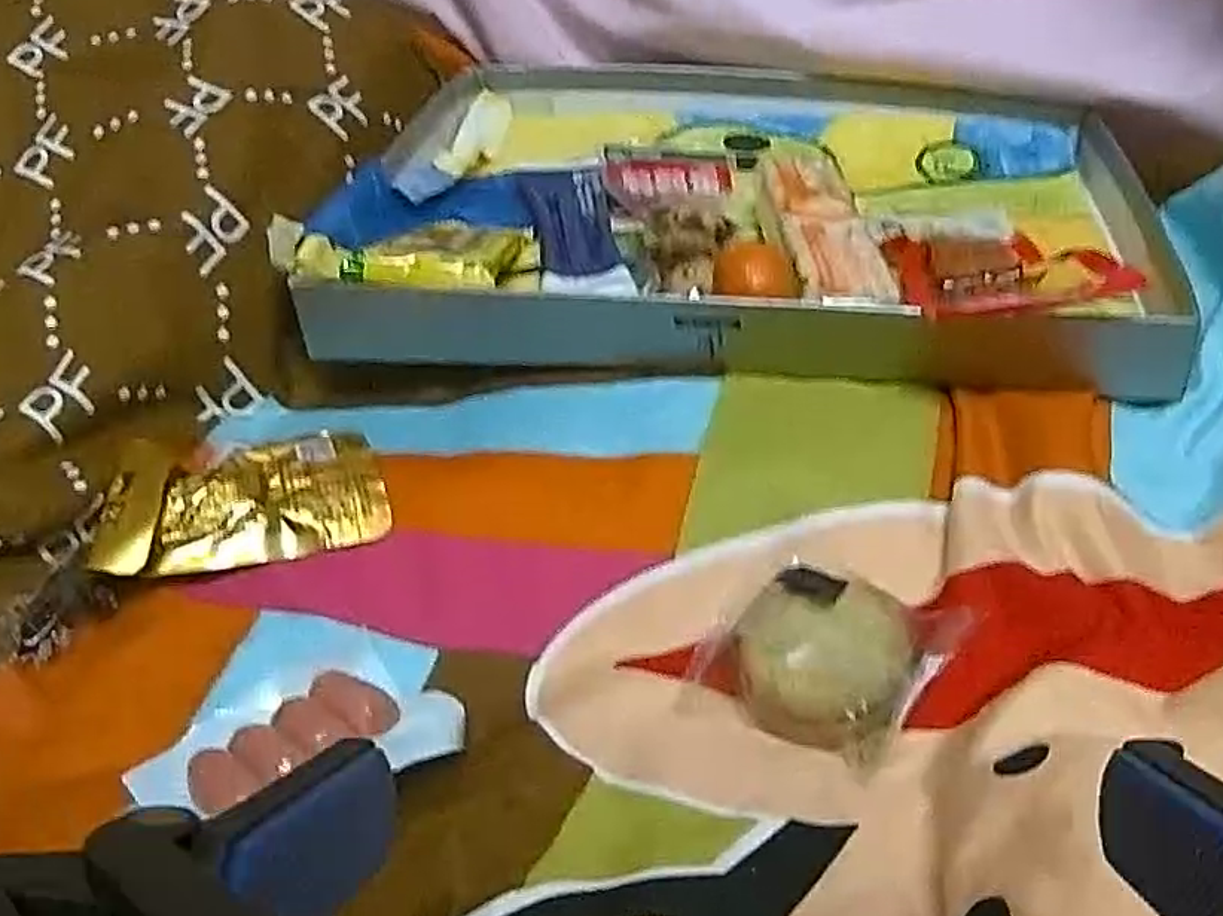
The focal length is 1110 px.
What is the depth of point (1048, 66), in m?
0.557
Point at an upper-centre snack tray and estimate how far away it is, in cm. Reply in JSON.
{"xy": [741, 341], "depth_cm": 39.5}
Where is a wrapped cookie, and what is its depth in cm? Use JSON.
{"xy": [823, 660], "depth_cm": 31.0}
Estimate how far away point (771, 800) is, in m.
0.287
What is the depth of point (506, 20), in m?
0.581
